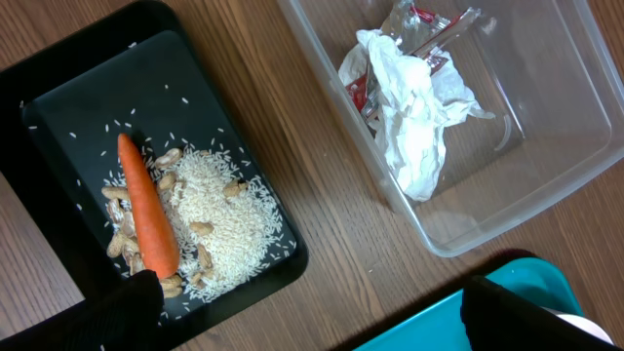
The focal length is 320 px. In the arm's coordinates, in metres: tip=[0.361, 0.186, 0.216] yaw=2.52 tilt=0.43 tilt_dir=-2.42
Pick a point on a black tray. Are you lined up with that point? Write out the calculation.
Black tray: pixel (74, 88)
Where the gripper would land: (288, 201)
Gap right in the picture ~ -0.200 m
Gap up in the picture ~ 0.105 m
Picture right, in the arm's axes = (cos(yaw), sin(yaw)) = (cos(2.52), sin(2.52)) = (-0.813, 0.582)
Picture up, in the arm's axes = (-sin(yaw), cos(yaw)) = (-0.582, -0.813)
Move = gap right * picture right + gap up * picture up = -0.200 * (-0.813, 0.582) + 0.105 * (-0.582, -0.813) = (0.101, -0.202) m
Goal = tip + move = (0.361, 0.186) + (0.101, -0.202) = (0.462, -0.016) m
Distance to move = sqrt(0.101**2 + (-0.202)**2) = 0.226 m
Lined up (within 0.02 m)? 0.226 >= 0.02, so no
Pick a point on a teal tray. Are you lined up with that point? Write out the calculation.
Teal tray: pixel (432, 331)
Where the gripper would land: (288, 201)
Gap right in the picture ~ 0.151 m
Gap up in the picture ~ -0.138 m
Picture right, in the arm's axes = (cos(yaw), sin(yaw)) = (cos(2.52), sin(2.52)) = (-0.813, 0.582)
Picture up, in the arm's axes = (-sin(yaw), cos(yaw)) = (-0.582, -0.813)
Move = gap right * picture right + gap up * picture up = 0.151 * (-0.813, 0.582) + (-0.138) * (-0.582, -0.813) = (-0.042, 0.200) m
Goal = tip + move = (0.361, 0.186) + (-0.042, 0.200) = (0.319, 0.386) m
Distance to move = sqrt((-0.042)**2 + 0.200**2) = 0.204 m
Lined up (within 0.02 m)? 0.204 >= 0.02, so no
